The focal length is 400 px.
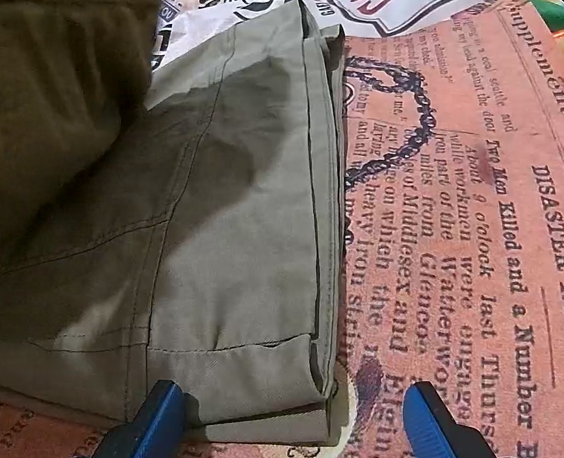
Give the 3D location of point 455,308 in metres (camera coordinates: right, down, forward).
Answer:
(0.062, 0.027, 0.131)

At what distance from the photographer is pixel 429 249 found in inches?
5.90

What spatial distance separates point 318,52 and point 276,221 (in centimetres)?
14.4

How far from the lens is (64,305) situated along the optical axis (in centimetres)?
12.8

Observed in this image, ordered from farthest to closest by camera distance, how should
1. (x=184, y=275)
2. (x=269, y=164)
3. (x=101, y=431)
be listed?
(x=269, y=164) → (x=184, y=275) → (x=101, y=431)

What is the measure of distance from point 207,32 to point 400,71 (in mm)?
223

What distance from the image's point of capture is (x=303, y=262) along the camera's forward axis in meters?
0.134

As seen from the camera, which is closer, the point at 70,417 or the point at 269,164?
the point at 70,417

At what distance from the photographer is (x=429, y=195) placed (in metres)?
0.170

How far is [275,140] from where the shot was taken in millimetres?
177

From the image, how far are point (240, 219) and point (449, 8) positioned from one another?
11.17 inches

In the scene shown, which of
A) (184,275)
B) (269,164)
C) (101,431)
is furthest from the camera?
(269,164)

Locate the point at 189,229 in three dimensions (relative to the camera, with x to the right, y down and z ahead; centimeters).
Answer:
(-3.3, 0.0, 14.3)

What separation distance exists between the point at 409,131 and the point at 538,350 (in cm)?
13.6

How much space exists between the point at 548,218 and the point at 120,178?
0.187 m

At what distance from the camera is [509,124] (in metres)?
0.198

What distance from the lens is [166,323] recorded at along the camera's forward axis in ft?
0.395

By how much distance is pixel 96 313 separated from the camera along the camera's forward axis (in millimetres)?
124

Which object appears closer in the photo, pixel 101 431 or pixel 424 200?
pixel 101 431

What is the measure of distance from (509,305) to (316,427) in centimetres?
8.4

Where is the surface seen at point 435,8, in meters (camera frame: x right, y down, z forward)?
(0.129, -0.199, 0.295)

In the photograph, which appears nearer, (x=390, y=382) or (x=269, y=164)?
(x=390, y=382)

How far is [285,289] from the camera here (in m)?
0.127
